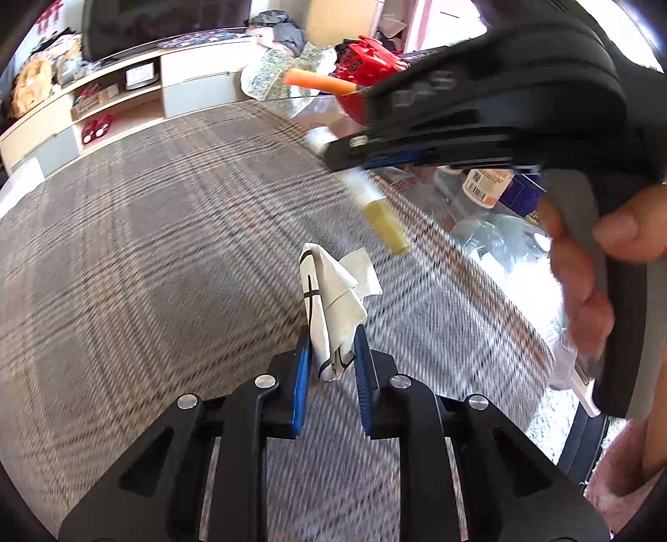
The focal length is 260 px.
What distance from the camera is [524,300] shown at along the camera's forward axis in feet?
0.673

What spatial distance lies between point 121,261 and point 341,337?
16.2 cm

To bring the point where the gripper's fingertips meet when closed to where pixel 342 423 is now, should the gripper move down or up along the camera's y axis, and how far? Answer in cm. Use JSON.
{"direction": "down", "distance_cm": 4.3}

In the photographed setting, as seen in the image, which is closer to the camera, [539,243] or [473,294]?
[473,294]

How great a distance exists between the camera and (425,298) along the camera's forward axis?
0.553ft

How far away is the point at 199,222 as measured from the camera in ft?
0.563

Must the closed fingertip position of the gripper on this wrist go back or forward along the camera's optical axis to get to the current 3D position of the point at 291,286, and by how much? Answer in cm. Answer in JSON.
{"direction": "forward", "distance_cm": 2.5}

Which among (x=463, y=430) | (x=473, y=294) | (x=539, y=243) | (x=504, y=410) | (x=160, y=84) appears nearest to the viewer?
(x=463, y=430)

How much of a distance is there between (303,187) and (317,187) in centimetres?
1.2

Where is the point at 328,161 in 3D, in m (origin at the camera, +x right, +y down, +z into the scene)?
(-0.003, -0.062, 0.139)

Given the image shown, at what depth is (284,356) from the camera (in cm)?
9.4

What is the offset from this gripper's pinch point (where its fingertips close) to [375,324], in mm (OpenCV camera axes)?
(25, -1, 20)

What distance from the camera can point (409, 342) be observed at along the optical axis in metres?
0.147

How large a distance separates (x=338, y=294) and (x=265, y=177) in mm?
151

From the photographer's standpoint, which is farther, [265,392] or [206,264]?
[206,264]

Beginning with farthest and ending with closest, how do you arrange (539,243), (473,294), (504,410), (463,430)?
(539,243), (473,294), (504,410), (463,430)

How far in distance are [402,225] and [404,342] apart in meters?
0.103

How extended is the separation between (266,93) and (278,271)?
1366 millimetres

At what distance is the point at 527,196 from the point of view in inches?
10.50

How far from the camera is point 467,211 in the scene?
0.299m

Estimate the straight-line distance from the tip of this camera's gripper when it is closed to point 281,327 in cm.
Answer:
3.0

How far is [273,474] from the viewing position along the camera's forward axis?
0.091 meters

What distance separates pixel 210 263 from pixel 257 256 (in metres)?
0.032

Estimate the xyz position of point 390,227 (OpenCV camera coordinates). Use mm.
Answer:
(29, -21, 126)

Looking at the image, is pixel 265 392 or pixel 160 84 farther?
pixel 160 84

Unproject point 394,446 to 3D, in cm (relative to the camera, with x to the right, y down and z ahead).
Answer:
(3.2, 9.3, 10.8)

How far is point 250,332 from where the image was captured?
0.133 meters
